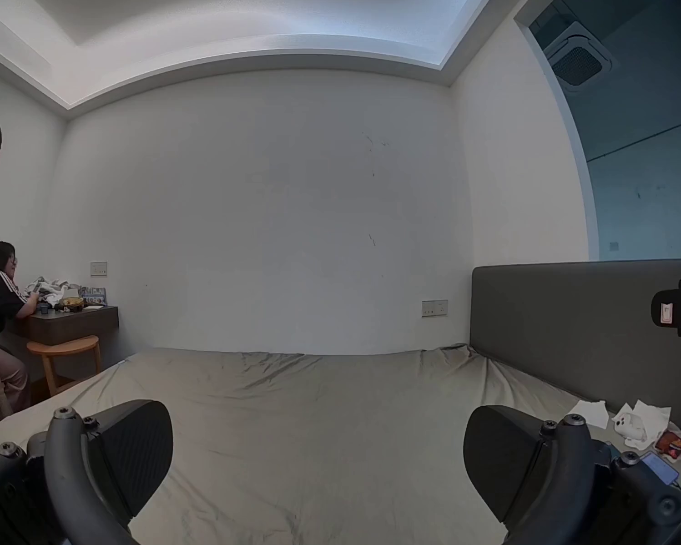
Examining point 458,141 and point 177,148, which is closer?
point 177,148

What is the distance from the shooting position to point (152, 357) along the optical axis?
1100 millimetres

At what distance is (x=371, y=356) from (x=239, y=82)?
194.0 centimetres

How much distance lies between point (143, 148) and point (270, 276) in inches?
49.62

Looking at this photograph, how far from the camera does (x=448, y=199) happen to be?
1.51 m

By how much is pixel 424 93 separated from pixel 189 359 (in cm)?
226.2

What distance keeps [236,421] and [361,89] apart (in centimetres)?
191.2

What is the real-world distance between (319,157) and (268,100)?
0.54 metres

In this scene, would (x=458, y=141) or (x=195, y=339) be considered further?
(x=458, y=141)

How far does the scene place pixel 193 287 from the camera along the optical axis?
131.3 centimetres

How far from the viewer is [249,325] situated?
1.35 meters

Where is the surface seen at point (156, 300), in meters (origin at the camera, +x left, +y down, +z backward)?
(1.097, 0.163, -1.282)

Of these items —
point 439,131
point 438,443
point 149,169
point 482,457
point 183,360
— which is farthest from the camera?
point 439,131

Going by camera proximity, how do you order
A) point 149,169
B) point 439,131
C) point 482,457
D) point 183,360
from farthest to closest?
point 439,131, point 149,169, point 183,360, point 482,457

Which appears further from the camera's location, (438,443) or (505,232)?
(505,232)

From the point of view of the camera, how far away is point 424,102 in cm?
150.7

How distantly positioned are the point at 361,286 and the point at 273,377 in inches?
26.67

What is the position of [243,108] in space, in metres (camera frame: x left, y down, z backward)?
(0.595, -1.052, -1.353)

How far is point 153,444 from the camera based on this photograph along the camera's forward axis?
0.06m

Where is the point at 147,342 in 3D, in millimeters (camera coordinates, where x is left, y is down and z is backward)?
(1189, 435, -1270)

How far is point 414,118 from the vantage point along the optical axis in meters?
1.49

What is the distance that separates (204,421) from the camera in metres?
0.64

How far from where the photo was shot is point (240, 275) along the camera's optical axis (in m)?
1.35
